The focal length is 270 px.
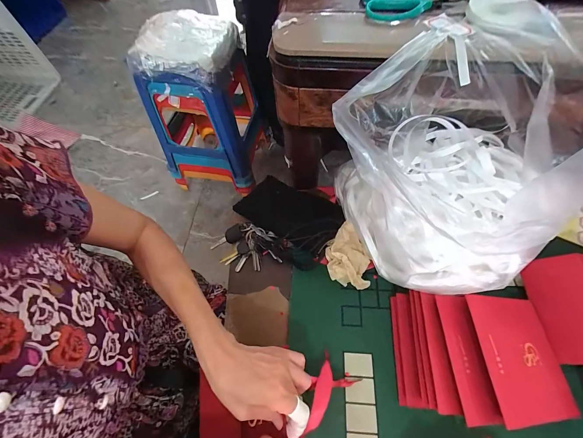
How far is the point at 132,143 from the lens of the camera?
1.351 metres

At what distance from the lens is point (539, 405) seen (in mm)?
314

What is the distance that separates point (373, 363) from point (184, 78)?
2.698 ft

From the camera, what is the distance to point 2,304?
202 mm

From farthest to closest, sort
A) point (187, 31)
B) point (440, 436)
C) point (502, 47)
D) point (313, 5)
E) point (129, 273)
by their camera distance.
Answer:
point (187, 31) > point (129, 273) > point (313, 5) > point (440, 436) > point (502, 47)

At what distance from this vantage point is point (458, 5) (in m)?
0.340

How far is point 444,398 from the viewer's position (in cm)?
32.2

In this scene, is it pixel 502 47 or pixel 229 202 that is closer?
pixel 502 47

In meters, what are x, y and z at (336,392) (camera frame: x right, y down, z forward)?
(0.062, 0.237, 0.372)

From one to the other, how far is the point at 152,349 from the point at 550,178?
54.5cm

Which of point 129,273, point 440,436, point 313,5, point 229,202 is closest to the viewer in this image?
point 440,436

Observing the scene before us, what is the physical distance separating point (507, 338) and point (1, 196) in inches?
21.60

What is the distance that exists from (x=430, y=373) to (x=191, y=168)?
99.3 centimetres

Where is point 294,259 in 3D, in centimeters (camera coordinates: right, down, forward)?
(0.5, 6.9, 45.9)

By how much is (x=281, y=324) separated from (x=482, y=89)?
1.382ft

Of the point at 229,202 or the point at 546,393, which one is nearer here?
the point at 546,393

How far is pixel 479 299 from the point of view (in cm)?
35.7

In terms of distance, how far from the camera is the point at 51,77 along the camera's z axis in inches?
66.37

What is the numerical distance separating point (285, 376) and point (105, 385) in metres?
0.190

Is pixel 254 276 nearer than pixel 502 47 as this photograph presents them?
No

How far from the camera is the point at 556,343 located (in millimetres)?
364

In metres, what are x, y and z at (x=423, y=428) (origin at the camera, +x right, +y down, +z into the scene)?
(0.170, 0.268, 0.348)

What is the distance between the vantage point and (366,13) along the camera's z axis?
0.351 meters
